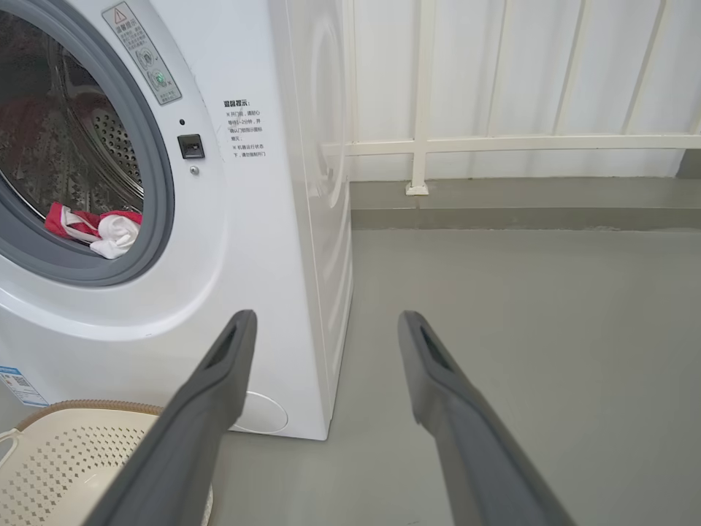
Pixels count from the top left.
the point at (122,316) z distance from camera: 0.453 meters
closest to lens, the low kerb at (542,204) or the point at (282,256): the point at (282,256)
range to the point at (339,191): 0.583 meters
est. distance the white railing at (505,142) to the low kerb at (542,204): 0.210 meters
estimated 3D distance, the point at (364,40) to the point at (240,507): 1.090 meters
the white railing at (505,142) z-depth: 1.076 meters
depth at the point at (364,40): 0.991 meters
camera-to-point at (240,507) distance: 0.481 meters
